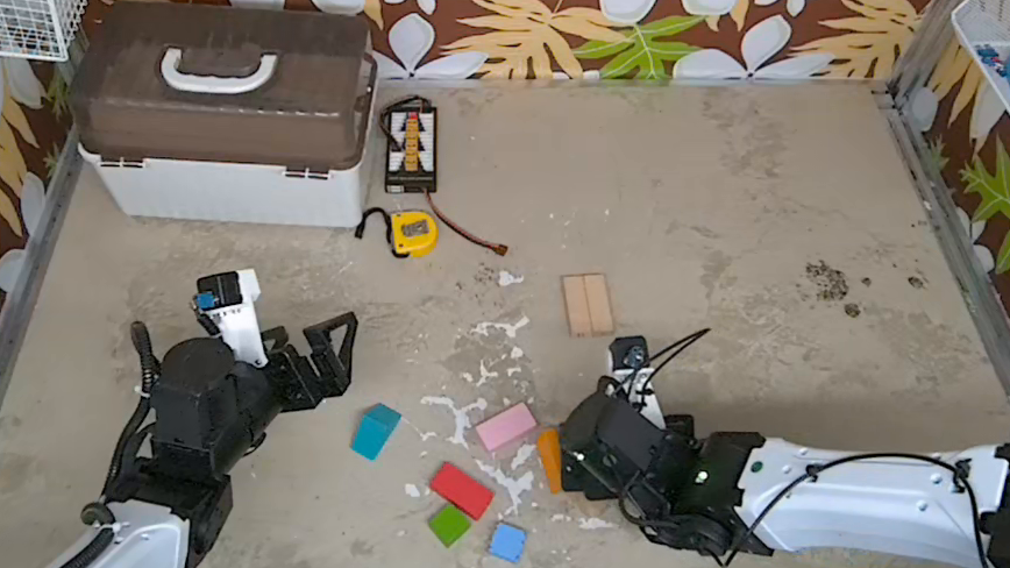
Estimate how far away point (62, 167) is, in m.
1.19
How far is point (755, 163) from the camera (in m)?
1.15
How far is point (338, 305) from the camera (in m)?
1.01
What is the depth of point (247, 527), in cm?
85.9
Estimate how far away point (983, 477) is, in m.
0.48
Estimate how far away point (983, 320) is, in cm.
101.8
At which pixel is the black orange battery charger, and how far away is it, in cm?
(410, 133), 115.1 cm
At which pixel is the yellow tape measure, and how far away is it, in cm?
(414, 234), 104.4 cm
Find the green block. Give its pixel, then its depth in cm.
(449, 524), 84.6 cm
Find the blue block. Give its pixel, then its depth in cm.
(510, 542), 83.1 cm
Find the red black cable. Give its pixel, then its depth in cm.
(502, 249), 105.5 cm
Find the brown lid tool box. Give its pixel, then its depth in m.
(183, 111), 0.916 m
